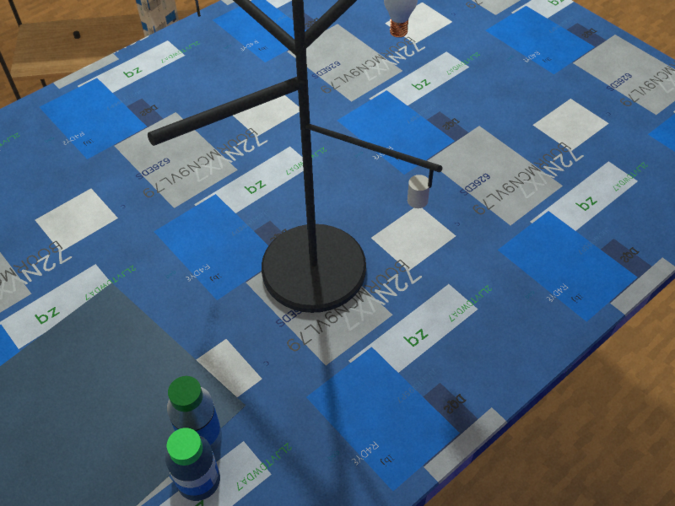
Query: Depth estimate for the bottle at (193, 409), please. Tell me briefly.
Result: It's 72.0 cm away.
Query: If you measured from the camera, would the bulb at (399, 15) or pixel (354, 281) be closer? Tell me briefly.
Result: The bulb at (399, 15) is closest.
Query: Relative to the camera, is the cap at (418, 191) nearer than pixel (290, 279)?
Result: yes
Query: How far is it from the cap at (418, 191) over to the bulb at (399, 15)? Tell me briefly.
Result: Somewhere around 18.9 cm.
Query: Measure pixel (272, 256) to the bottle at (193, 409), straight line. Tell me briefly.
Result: Roughly 24.5 cm.
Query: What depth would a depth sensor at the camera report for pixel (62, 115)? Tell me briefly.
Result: Its depth is about 108.3 cm.
